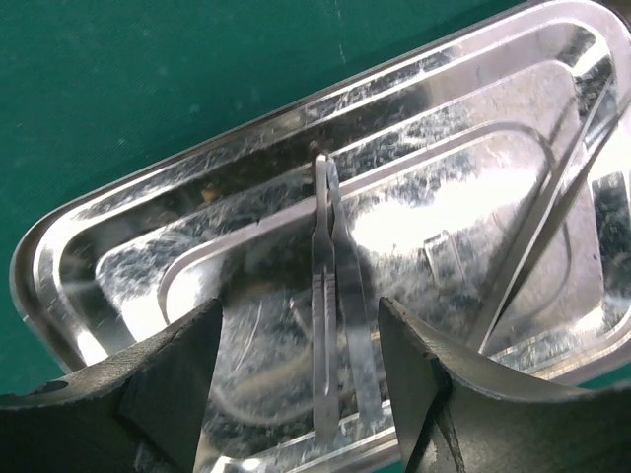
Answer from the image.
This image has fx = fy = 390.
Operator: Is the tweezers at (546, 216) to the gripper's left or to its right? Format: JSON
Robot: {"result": "right"}
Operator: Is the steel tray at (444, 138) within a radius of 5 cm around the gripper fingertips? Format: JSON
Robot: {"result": false}
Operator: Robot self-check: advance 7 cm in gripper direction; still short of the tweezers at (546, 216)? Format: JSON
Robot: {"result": false}
